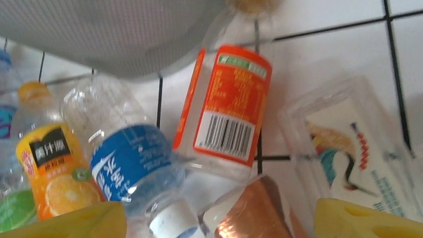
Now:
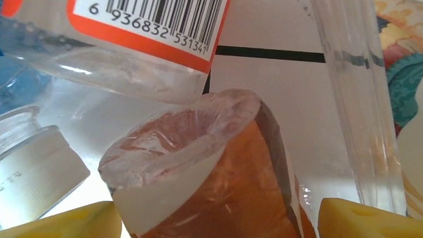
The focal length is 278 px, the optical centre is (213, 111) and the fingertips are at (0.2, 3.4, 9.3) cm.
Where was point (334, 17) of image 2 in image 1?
[292, 138]
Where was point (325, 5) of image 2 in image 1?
[288, 133]
